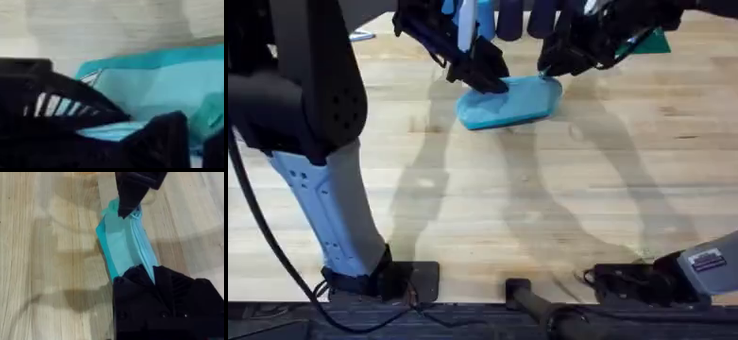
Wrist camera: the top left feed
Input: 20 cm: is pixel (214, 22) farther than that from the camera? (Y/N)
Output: Y
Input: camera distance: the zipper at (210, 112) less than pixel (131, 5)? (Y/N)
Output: Y
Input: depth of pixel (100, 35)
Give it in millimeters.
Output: 382 mm
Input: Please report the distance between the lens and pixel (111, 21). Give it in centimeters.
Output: 37.0 cm
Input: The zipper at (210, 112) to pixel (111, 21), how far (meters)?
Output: 0.190 m
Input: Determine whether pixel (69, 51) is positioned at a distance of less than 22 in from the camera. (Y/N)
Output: Y
